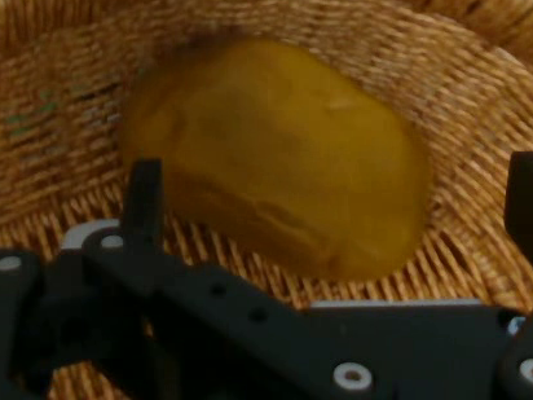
Please, the length of the potato? In centimeters, please. Use a full sentence.
Answer:
The real-world length of the potato comes to approximately 9.2 cm.
Let me know the depth of the potato. In centimeters, please. Use a full sentence.
Answer:
The camera is separated from the potato by 21.3 cm.
I'm curious how wide the potato is. In centimeters, please. Use a full sentence.
Answer:
The estimated width of the potato is 5.7 cm.
